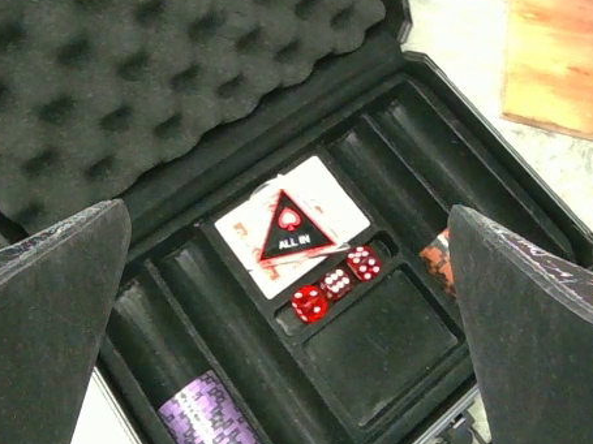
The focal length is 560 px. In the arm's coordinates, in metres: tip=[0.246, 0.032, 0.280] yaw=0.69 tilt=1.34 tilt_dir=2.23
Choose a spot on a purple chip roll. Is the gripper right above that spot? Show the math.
Purple chip roll: at (201, 414)
Going straight down, the gripper lands at: (255, 339)
Offset right in the picture: about -0.030 m
Offset up in the picture: about -0.048 m
Picture right, in the arm's axes = (cos(yaw), sin(yaw)) = (cos(0.69), sin(0.69)) = (0.771, 0.637)
Picture up, in the arm's axes = (-sin(yaw), cos(yaw)) = (-0.637, 0.771)
Move = offset right * picture right + offset up * picture up = -0.030 * (0.771, 0.637) + (-0.048) * (-0.637, 0.771) = (0.007, -0.056) m
New position = tip + move = (0.246, 0.032) + (0.007, -0.056) = (0.253, -0.024) m
Distance to move = sqrt(0.007^2 + (-0.056)^2) = 0.056 m
Lined up (within 0.02 m)? 0.056 >= 0.02, so no
